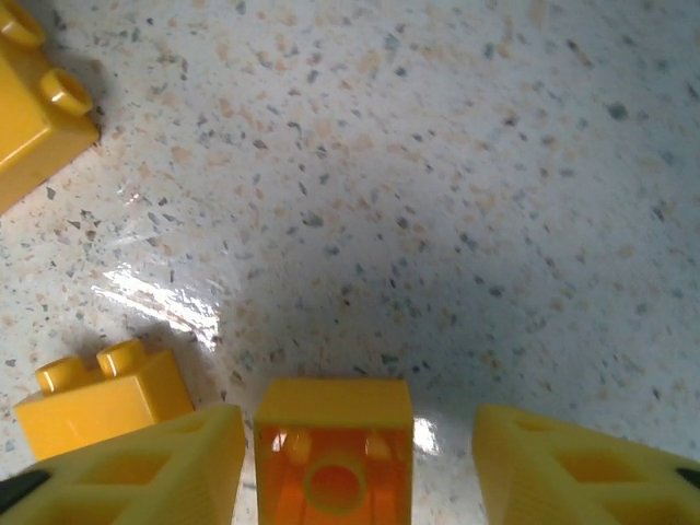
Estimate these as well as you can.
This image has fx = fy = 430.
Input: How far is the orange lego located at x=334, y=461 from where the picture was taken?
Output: 8.4 cm
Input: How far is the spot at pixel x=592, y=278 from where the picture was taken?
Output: 9.8 cm
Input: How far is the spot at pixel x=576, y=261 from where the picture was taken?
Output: 9.8 cm
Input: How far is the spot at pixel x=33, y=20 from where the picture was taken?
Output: 8.9 cm
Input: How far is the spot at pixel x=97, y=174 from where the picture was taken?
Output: 9.9 cm
